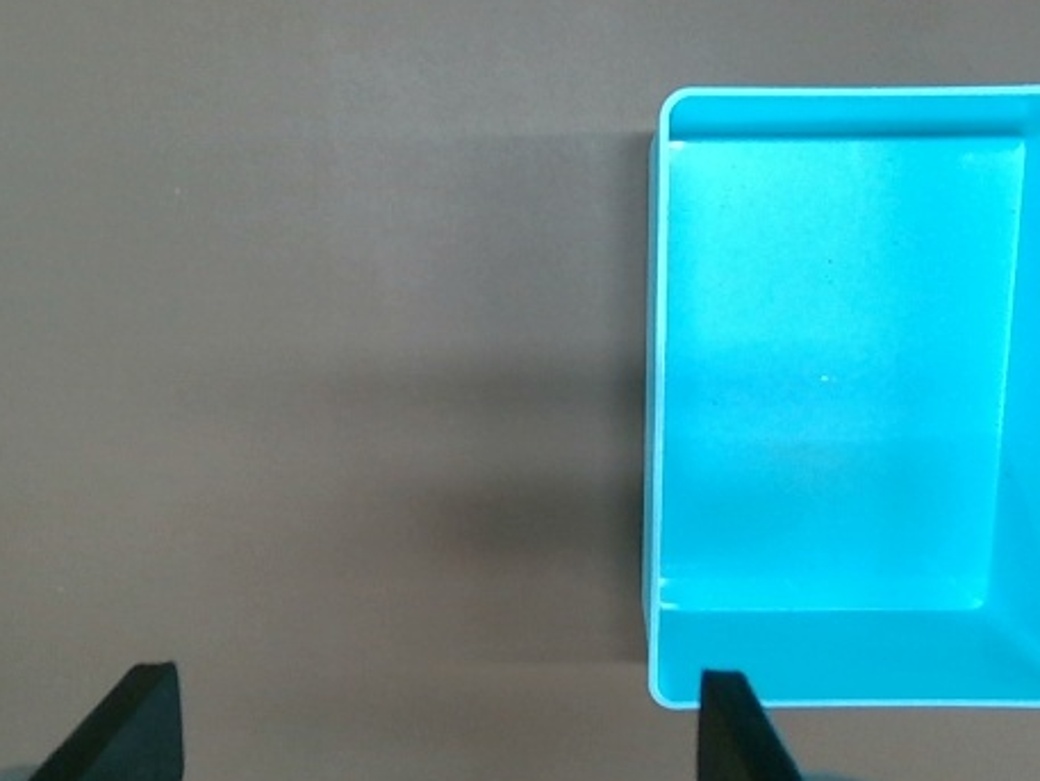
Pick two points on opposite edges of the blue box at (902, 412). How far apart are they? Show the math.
Real span ≈ 32.1 cm
Endpoints: (896, 705), (909, 90)
Span in pixels = √((909 − 896)² + (705 − 90)²) = 615 px
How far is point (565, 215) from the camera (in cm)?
53.1
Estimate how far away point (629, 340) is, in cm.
54.2
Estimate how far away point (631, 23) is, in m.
0.51
